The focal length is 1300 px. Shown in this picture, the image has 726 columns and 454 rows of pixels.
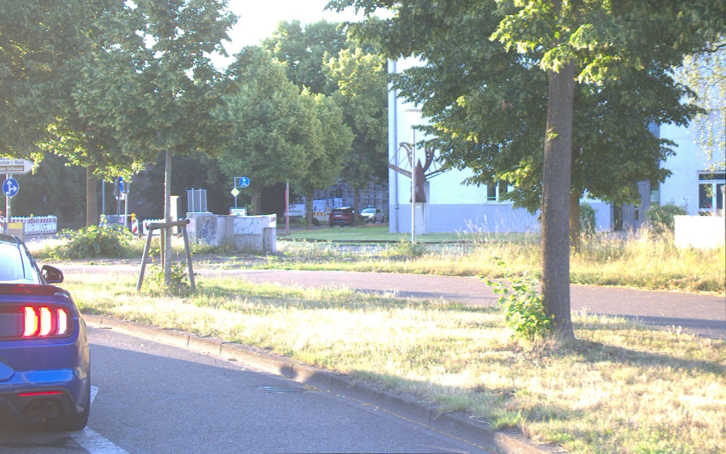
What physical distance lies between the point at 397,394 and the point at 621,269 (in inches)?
502

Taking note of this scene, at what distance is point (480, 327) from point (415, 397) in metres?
4.76

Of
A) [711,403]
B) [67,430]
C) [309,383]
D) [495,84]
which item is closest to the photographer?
[67,430]

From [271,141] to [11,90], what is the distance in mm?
50811

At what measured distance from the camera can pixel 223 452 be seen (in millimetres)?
7657

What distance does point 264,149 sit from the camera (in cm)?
7694

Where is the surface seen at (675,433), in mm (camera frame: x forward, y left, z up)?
(7814, -1896, -1263)

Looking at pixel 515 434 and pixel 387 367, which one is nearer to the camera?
pixel 515 434

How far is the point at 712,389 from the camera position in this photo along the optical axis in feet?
32.1

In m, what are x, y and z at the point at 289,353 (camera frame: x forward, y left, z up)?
(12.22, 0.67, -1.22)

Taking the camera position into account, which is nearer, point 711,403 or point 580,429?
point 580,429

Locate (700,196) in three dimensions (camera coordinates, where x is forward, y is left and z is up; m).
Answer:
(49.48, -12.98, 0.97)

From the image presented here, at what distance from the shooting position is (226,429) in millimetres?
8566

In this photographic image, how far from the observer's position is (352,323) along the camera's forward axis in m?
14.7

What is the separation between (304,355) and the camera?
12.0 meters

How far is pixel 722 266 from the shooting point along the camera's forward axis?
2112cm

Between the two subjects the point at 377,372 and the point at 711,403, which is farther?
the point at 377,372

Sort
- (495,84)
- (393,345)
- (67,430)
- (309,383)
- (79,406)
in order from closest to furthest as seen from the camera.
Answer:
(79,406) → (67,430) → (309,383) → (393,345) → (495,84)

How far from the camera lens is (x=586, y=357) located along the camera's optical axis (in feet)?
38.1

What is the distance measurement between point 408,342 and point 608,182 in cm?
1368

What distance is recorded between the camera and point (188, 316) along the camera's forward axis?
623 inches

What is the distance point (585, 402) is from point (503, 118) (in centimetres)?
1624

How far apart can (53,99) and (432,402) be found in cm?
1859
